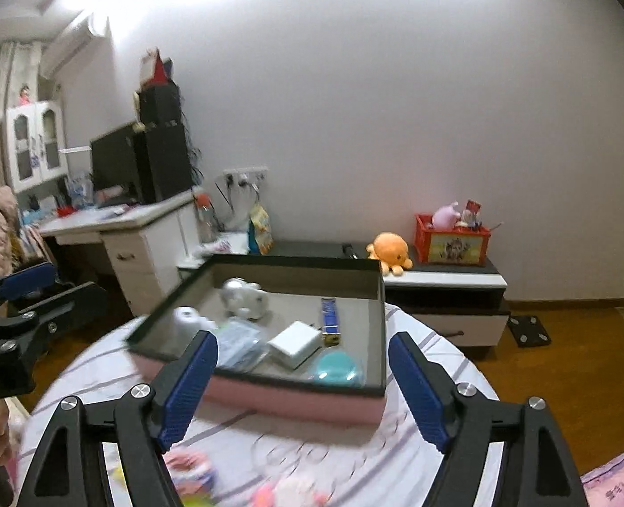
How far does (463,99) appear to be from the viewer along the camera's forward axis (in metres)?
0.977

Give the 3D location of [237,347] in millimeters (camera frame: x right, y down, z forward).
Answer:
(-77, 98, 268)

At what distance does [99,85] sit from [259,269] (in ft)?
6.640

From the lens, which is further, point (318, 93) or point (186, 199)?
point (186, 199)

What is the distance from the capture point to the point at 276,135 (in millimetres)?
1218

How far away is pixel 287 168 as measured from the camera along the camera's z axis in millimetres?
1277

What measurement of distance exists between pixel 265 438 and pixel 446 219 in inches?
43.83

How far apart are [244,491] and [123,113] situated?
1.951 m

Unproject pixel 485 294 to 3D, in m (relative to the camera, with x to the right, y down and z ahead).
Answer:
(0.731, 0.165, 0.976)

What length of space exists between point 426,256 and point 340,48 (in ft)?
3.329

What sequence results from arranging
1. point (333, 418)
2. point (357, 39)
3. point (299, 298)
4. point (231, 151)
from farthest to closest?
point (231, 151) > point (357, 39) > point (299, 298) > point (333, 418)

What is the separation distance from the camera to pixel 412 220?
1271 mm

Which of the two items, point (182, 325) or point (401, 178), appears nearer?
point (182, 325)

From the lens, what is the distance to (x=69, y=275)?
1311 millimetres

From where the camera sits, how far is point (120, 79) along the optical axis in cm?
118.3

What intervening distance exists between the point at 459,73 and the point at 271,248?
1.276 m

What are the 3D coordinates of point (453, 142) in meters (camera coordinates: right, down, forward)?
(0.656, -0.517, 1.076)

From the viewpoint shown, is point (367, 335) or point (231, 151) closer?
point (367, 335)

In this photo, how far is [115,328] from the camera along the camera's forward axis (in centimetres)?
136.5

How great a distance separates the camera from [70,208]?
1.481 metres

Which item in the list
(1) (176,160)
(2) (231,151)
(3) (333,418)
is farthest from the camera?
(2) (231,151)

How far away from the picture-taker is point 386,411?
0.221 meters

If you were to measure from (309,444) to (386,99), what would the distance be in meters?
1.260
